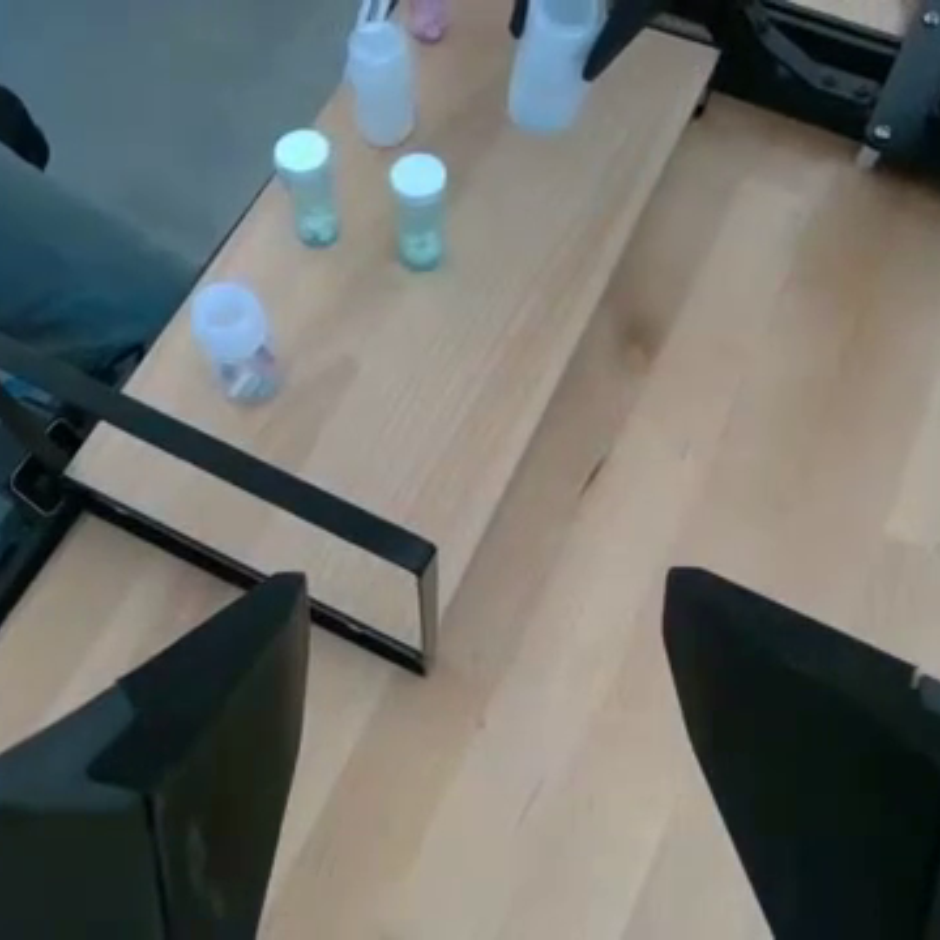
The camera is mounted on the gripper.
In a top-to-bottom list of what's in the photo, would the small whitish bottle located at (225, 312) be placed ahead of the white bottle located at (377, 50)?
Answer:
no
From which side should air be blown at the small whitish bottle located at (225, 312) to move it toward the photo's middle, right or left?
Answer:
left
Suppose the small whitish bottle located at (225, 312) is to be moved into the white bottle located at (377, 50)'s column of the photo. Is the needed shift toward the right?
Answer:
yes
